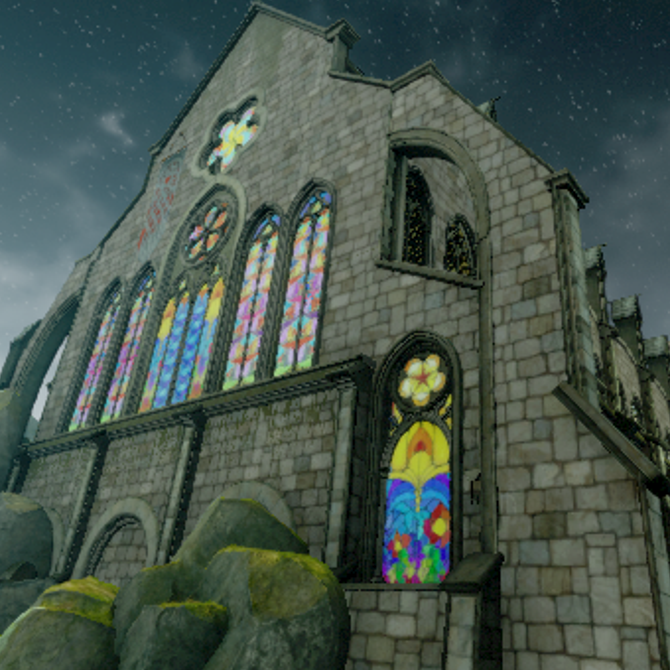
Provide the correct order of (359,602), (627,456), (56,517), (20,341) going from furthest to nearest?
(20,341)
(56,517)
(359,602)
(627,456)

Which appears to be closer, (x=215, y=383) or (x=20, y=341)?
(x=215, y=383)

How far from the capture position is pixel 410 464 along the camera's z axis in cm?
1599

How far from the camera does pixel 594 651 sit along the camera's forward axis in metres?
9.38

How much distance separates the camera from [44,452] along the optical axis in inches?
928

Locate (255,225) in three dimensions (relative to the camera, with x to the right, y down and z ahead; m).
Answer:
(-2.65, -3.74, 21.34)

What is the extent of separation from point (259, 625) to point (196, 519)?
698 centimetres

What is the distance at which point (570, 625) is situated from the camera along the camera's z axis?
9735 millimetres

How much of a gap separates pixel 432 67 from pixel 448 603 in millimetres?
14386

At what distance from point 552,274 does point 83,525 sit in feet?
51.3

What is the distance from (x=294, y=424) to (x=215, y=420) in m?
3.17

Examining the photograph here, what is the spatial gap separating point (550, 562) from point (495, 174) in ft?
28.6

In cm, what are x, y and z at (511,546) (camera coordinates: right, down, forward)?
(306, 363, 1085)

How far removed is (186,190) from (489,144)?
47.8 feet

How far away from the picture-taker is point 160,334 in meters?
22.8

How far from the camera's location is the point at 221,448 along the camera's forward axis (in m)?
17.0

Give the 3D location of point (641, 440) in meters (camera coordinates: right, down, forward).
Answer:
(10.46, 3.54, 21.11)

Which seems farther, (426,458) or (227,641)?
(426,458)

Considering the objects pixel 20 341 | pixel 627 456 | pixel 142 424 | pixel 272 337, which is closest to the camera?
pixel 627 456

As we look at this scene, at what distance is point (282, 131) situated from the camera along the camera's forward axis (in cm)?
2259

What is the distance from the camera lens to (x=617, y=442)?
33.2 ft

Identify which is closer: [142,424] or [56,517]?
[142,424]

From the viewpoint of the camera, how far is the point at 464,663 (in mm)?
9727
